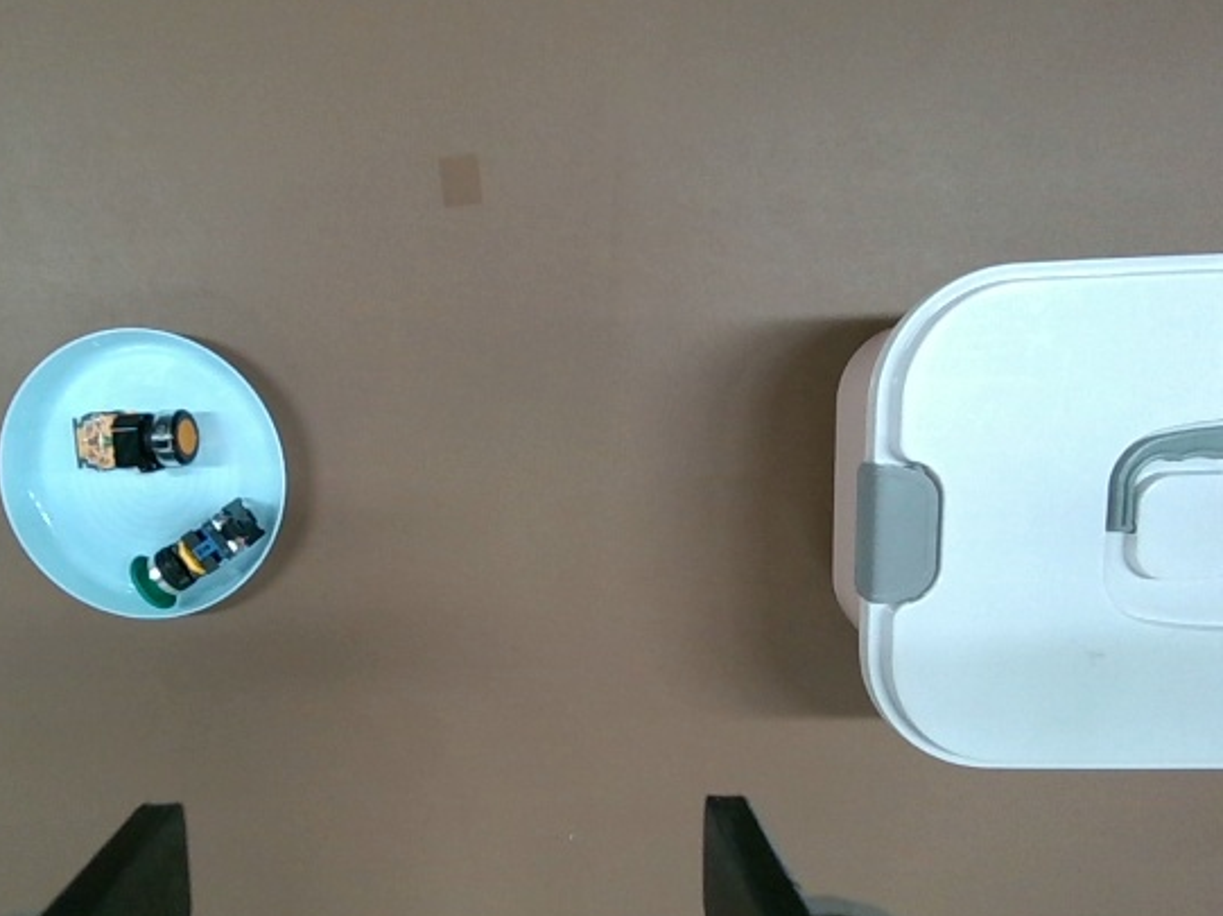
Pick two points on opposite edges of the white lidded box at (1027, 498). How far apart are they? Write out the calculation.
Physical size ≈ 23.3 cm
Endpoints: (1027, 263), (1027, 767)
Size in the image = 767 - 263 = 504 px
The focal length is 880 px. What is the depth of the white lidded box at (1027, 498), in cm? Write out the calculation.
Distance = focal length × physical size / size in the image = 880 × 23.3 / 504 = 40.7 cm
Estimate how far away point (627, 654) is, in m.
0.572
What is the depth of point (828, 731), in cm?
57.3
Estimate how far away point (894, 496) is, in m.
0.395
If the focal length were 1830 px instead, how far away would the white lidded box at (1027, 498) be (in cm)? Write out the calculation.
Distance = focal length × physical size / size in the image = 1830 × 23.3 / 504 = 84.6 cm
